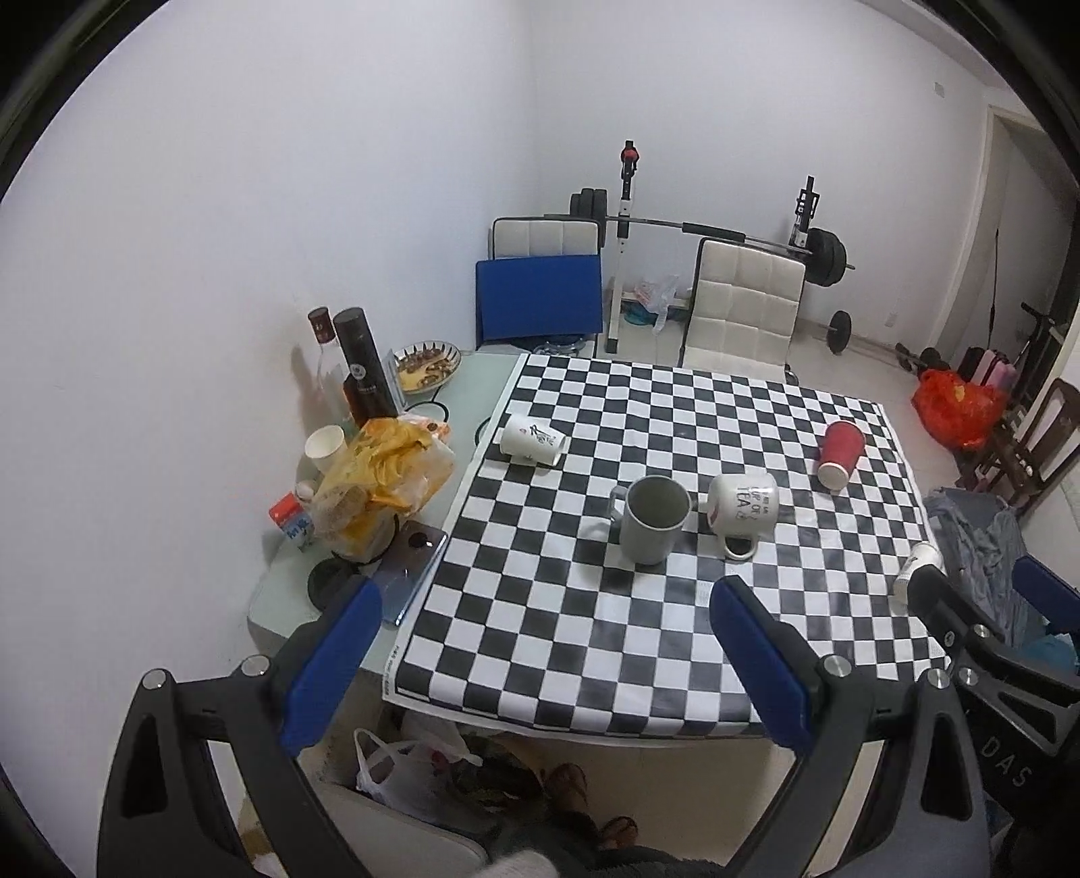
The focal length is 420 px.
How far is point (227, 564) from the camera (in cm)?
47.4
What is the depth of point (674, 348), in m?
2.221
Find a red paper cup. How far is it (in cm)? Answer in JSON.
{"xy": [845, 443], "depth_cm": 60.0}
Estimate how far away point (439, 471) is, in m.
0.549
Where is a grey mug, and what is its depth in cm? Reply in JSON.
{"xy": [658, 531], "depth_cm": 48.1}
